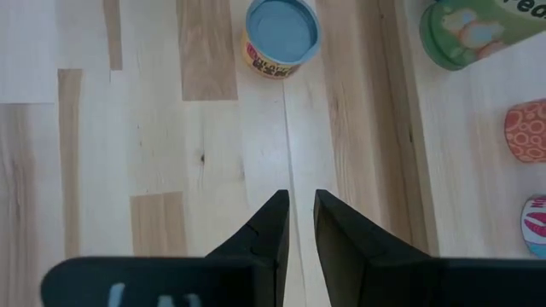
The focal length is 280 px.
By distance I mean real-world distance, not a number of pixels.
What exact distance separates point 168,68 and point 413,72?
0.701 ft

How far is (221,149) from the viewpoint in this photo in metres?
0.23

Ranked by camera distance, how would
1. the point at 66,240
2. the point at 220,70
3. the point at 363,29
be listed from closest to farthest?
1. the point at 66,240
2. the point at 220,70
3. the point at 363,29

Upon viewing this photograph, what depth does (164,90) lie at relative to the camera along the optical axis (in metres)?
0.23

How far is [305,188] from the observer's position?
0.25 meters

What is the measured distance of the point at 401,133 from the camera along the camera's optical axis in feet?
0.91

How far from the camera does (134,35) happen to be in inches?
8.82

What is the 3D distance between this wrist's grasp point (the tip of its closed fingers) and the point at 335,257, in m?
0.03

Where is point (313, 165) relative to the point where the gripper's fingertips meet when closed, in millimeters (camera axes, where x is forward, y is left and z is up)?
(145, -23, 10)

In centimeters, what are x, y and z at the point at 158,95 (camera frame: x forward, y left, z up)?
(22.4, 9.6, 4.9)

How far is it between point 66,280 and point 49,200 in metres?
0.21

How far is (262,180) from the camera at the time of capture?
0.24 meters

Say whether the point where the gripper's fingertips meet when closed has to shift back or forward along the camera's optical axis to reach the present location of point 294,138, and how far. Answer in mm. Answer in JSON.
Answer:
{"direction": "forward", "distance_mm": 143}

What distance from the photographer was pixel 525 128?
0.26 meters

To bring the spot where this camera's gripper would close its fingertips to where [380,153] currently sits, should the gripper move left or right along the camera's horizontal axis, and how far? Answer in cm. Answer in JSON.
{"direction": "right", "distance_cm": 9.3}

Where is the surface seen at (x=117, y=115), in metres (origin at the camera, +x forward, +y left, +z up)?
(0.214, 0.124, 0.031)

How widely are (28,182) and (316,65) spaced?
0.820 feet

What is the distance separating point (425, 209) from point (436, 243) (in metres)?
0.03

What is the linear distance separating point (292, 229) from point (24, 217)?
19.8cm

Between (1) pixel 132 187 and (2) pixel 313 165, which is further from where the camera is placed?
(2) pixel 313 165

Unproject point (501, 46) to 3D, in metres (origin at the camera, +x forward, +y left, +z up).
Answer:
(0.215, -0.176, 0.086)

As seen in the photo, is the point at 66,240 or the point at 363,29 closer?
the point at 66,240

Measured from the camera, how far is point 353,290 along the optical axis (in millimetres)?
65

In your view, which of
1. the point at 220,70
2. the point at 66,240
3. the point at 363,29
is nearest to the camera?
the point at 66,240

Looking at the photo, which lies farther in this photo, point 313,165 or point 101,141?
point 313,165

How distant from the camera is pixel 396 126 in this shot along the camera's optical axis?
0.28 metres

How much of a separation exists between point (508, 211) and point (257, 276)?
1.027 feet
